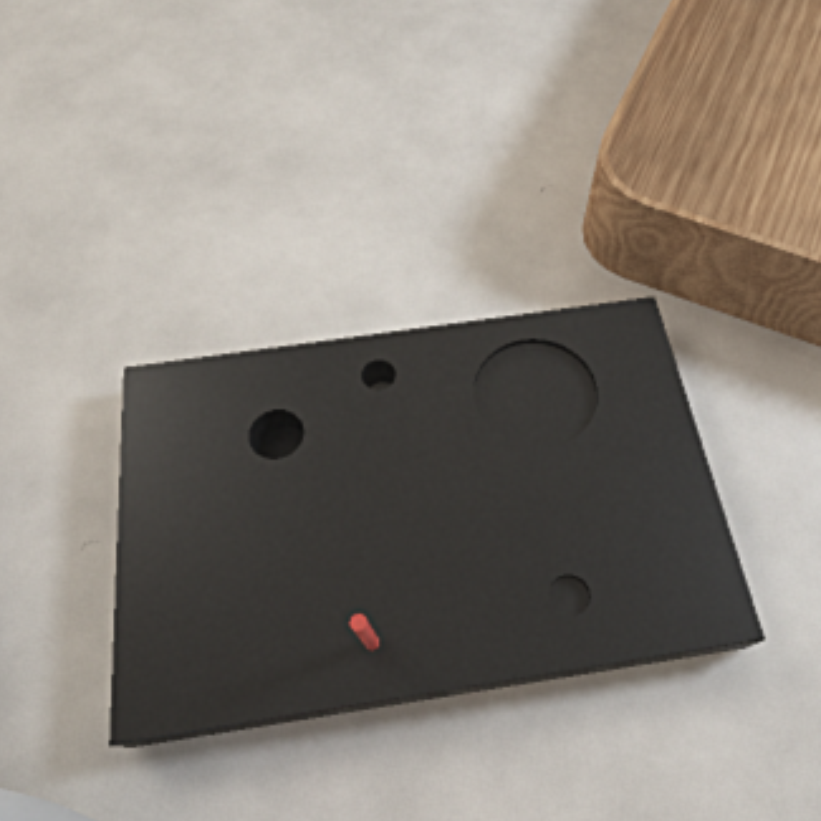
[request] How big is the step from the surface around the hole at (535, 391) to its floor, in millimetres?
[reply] 3
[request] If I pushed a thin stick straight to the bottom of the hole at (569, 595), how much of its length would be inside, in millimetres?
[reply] 4
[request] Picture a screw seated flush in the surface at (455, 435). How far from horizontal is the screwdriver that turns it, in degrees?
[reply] 90
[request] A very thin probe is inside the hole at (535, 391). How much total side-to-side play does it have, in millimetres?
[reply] 48
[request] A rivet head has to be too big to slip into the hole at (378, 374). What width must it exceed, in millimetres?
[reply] 14
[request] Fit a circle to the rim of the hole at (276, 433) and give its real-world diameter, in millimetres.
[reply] 21
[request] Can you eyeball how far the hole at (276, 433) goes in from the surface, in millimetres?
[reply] 15
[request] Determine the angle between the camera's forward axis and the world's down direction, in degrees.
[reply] 28
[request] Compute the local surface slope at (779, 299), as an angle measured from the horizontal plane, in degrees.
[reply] 90
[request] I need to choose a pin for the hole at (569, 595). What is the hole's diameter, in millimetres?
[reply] 14
